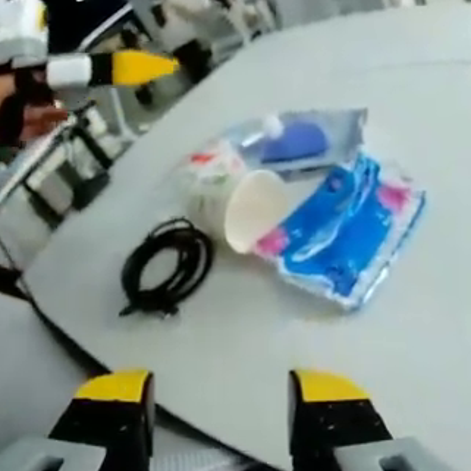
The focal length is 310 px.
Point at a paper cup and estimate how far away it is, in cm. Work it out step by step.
Location: (236, 204)
Edges: (207, 231), (269, 170)
Size in pixels = √((269 − 207)² + (231 − 170)²) = 87 px
True size ≈ 7.5 cm
Distance = focal length × true size ÷ size in pixels = 310 × 7.5 ÷ 87 = 26.7 cm
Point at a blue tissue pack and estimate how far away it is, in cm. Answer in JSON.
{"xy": [335, 248], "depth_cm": 21.7}
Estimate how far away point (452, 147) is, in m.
0.241
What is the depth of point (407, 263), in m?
0.196
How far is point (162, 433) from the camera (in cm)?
19.2
